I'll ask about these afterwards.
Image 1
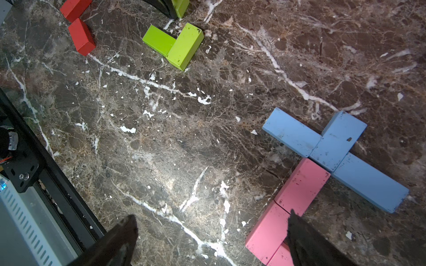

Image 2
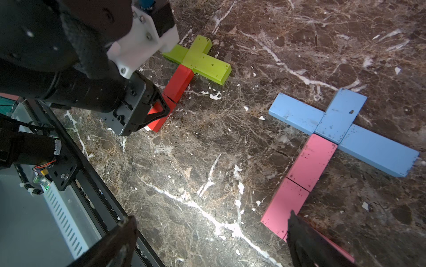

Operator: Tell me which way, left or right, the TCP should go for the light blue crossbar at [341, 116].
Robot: Right
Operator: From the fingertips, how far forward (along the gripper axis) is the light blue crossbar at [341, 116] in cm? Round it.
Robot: 11cm
